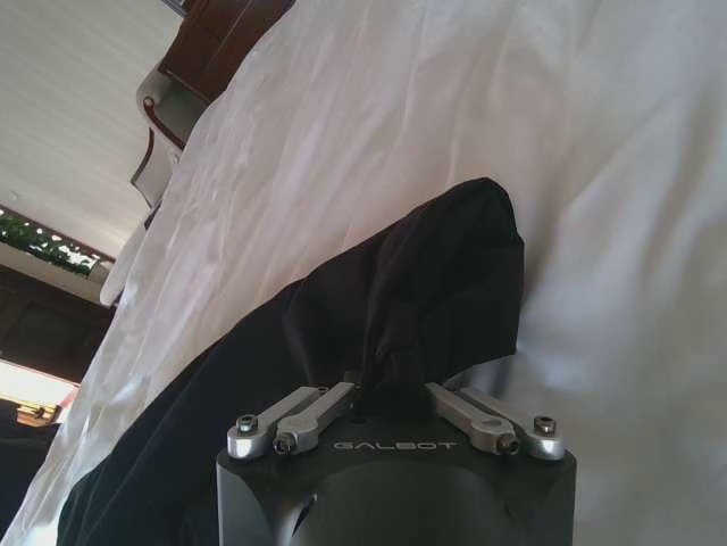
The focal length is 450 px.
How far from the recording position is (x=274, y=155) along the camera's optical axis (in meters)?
0.58

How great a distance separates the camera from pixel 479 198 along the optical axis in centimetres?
19.8

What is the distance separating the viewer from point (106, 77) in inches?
126.03

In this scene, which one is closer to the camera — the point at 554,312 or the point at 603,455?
the point at 603,455

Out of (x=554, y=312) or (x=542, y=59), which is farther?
(x=542, y=59)

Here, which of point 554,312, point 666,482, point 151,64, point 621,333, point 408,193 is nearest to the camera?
point 666,482

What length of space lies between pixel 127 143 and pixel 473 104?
3.89m

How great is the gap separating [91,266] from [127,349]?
16.361 feet

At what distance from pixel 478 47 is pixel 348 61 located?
22.6 centimetres

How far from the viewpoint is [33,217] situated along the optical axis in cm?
391.8

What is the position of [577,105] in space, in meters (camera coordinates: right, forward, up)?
(0.107, 0.216, 0.084)

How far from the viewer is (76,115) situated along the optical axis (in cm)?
335.7

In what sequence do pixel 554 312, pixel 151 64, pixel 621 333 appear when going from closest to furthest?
1. pixel 621 333
2. pixel 554 312
3. pixel 151 64

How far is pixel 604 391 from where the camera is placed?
6.02 inches

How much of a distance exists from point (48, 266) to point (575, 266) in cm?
554.3

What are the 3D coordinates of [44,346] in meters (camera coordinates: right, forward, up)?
(-2.932, 4.118, -0.652)

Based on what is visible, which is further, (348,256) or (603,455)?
(348,256)

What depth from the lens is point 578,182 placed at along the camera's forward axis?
0.20 metres

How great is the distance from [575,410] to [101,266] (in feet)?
18.20

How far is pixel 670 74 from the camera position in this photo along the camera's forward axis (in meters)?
0.17

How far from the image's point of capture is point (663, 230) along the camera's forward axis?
0.16 m

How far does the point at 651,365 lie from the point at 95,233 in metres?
4.70

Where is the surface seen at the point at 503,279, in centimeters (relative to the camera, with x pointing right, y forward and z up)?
(6.2, 19.0, -0.1)
